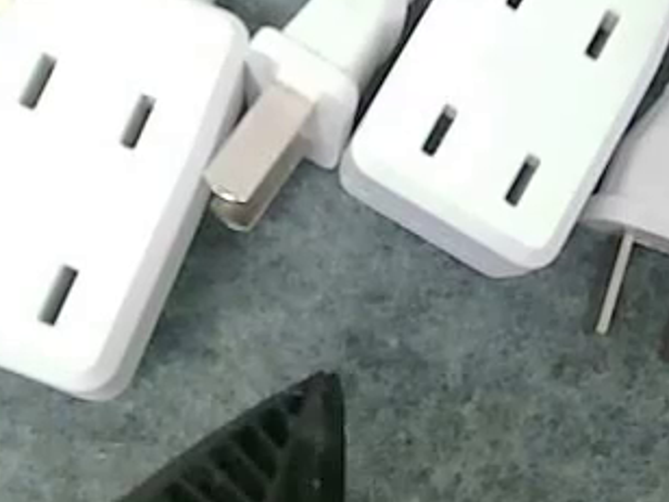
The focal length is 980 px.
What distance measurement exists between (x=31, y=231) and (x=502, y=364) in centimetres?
6.4

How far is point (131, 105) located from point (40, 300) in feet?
0.079

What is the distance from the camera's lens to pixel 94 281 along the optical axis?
0.362 ft

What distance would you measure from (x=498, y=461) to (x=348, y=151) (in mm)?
49

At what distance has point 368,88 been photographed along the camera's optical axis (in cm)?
12.6

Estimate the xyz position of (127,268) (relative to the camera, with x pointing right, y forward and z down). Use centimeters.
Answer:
(-2.3, 11.1, 0.2)

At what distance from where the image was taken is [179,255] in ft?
0.382

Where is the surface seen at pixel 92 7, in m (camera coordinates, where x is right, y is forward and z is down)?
(-0.027, 0.115, -0.028)

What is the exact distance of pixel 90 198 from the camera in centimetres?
11.2

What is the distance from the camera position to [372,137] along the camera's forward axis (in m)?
0.116

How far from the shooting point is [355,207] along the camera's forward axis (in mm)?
135

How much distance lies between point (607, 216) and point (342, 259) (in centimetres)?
3.6

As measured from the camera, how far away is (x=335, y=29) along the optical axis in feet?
0.386

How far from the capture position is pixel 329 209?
0.442ft

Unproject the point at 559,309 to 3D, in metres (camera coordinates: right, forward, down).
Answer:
(0.032, 0.136, 0.008)

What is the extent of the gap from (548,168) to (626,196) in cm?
1.1

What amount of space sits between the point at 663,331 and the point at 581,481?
2.4cm

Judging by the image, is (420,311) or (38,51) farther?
(420,311)

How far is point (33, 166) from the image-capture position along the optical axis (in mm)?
112

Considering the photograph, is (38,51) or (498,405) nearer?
(38,51)
